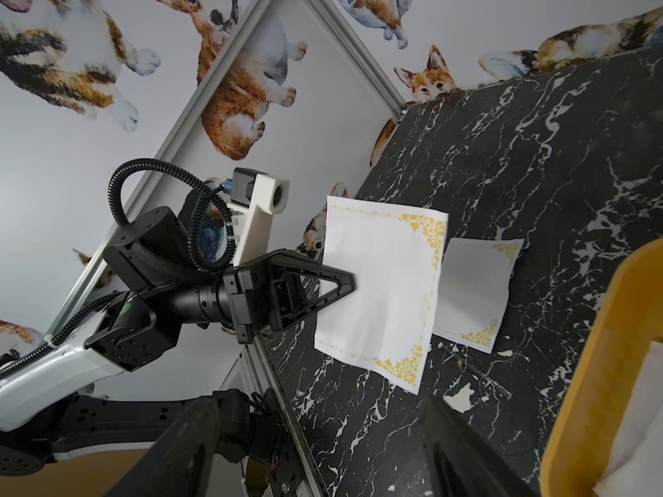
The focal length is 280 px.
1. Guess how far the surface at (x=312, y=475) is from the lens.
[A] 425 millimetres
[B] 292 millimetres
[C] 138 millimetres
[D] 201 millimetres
A
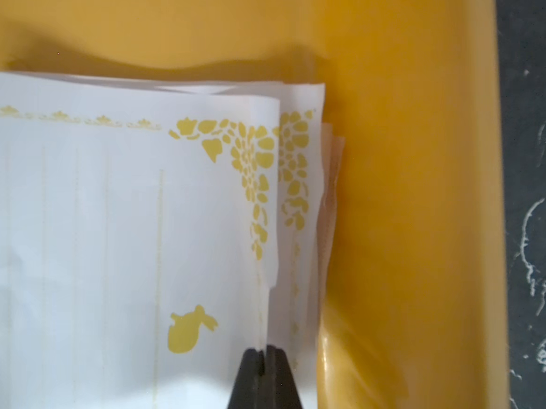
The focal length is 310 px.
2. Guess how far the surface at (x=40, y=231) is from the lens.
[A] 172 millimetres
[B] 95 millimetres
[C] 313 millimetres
B
